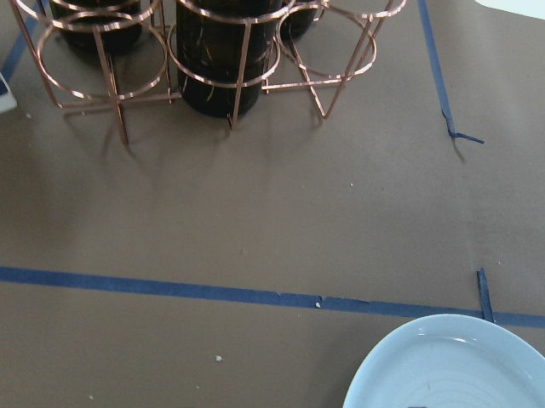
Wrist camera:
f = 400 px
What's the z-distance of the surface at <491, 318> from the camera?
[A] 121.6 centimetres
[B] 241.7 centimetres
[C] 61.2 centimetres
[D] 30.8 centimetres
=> D
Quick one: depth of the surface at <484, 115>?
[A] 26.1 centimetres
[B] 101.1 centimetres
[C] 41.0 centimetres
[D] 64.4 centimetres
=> C
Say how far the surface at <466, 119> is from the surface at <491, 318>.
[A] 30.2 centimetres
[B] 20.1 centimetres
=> B
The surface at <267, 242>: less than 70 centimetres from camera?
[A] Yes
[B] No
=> A
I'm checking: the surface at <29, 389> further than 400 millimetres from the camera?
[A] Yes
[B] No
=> B
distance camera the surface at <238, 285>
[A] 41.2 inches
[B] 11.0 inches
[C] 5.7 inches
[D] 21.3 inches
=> B
